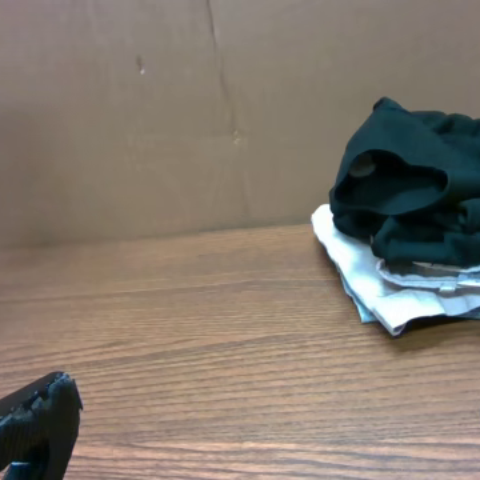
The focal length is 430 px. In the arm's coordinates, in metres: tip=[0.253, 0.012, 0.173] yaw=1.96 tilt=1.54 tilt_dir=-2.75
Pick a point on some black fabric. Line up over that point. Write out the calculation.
Black fabric: at (466, 192)
Spot straight below the gripper: below the picture
Offset right in the picture ≈ 0.139 m
Offset up in the picture ≈ 0.253 m
Picture right, in the arm's axes = (cos(yaw), sin(yaw)) = (cos(1.96), sin(1.96)) = (-0.379, 0.925)
Picture up, in the arm's axes = (-sin(yaw), cos(yaw)) = (-0.925, -0.379)
Move = offset right × picture right + offset up × picture up = 0.139 × (-0.379, 0.925) + 0.253 × (-0.925, -0.379) = (-0.287, 0.033) m
Goal = tip + move = (0.253, 0.012) + (-0.287, 0.033) = (-0.034, 0.045) m
Distance to move = √((-0.287)² + 0.033²) = 0.289 m
Lined up to begin with (within 0.02 m)? 0.289 ≥ 0.02, so no
